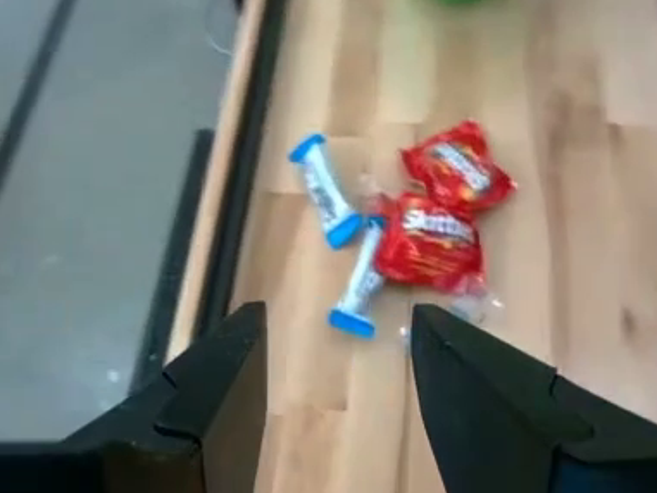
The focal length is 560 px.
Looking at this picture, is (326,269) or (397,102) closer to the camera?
(326,269)

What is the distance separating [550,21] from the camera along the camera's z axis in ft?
1.562

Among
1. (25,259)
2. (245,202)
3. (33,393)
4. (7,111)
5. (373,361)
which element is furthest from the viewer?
(7,111)

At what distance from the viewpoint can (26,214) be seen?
151.2 cm

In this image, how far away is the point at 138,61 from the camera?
1650 mm

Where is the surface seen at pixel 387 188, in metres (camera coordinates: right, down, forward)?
(0.045, -0.046, 0.443)

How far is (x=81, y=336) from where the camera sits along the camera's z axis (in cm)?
134.3

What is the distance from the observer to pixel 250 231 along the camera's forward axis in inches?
17.58

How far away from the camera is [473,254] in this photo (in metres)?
0.395

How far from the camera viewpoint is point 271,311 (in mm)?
421

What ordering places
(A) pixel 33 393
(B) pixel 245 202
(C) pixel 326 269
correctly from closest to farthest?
(C) pixel 326 269 → (B) pixel 245 202 → (A) pixel 33 393

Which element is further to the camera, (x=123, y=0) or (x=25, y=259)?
(x=123, y=0)

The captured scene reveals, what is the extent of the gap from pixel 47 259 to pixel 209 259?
3.976 feet

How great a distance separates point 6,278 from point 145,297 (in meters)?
0.432

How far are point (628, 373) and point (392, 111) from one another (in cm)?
25.7

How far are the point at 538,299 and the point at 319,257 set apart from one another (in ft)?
0.518

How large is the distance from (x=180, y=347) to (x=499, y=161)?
0.920ft

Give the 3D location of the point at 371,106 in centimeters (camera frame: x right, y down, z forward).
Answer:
(3.5, -11.9, 47.3)

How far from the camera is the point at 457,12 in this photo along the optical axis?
19.43 inches

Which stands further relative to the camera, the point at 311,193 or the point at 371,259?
the point at 311,193

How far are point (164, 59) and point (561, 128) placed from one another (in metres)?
1.449

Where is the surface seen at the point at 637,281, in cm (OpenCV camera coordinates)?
(20.8, 2.4, 39.1)

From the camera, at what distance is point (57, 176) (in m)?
1.541
